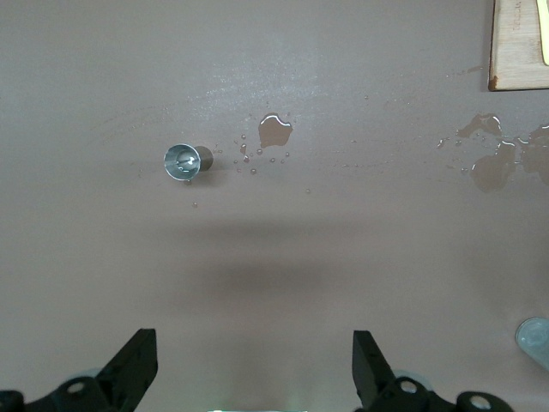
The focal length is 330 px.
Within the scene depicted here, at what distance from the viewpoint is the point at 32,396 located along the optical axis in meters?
0.627

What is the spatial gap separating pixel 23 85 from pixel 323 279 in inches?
22.99

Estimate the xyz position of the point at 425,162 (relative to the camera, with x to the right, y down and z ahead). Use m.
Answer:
(0.248, -0.079, 0.553)

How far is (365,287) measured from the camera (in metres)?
0.596

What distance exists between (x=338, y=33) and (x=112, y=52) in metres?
0.352

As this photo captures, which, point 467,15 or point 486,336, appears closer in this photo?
point 467,15

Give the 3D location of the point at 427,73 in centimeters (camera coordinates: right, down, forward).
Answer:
(23.9, -21.7, 52.4)

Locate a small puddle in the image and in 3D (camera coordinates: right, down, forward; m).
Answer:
(275,130), at (-0.003, -0.128, 0.540)

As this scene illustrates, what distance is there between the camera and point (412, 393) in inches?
3.93

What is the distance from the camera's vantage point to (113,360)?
12.1 centimetres

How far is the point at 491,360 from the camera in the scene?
630mm

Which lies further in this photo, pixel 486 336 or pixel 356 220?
pixel 486 336

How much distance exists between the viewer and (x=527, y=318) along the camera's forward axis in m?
0.613

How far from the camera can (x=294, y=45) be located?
514 mm

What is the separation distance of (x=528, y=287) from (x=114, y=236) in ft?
2.449

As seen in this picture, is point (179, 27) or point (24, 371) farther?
point (24, 371)

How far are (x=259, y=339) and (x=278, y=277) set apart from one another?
0.126 meters

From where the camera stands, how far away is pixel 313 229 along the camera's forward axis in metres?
0.573
